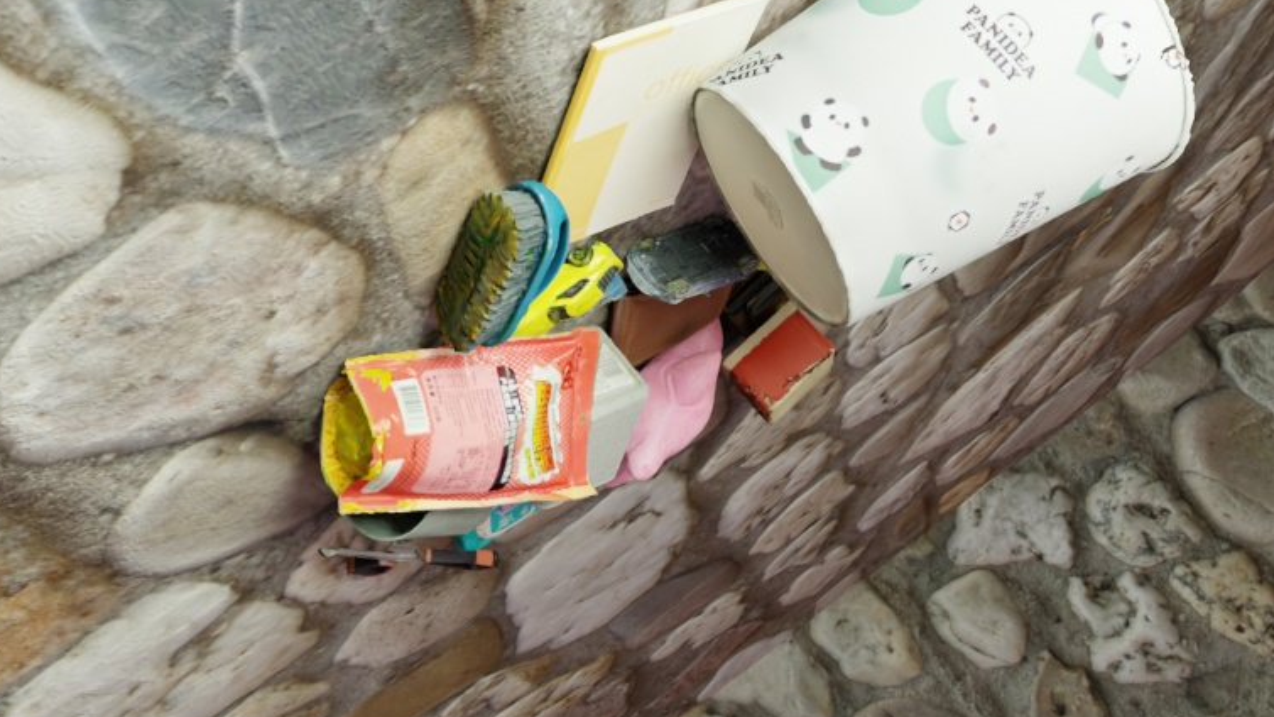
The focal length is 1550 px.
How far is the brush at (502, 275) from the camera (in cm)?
101.2
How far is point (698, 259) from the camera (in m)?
1.18
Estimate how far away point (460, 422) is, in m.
1.06
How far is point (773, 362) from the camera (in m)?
1.36
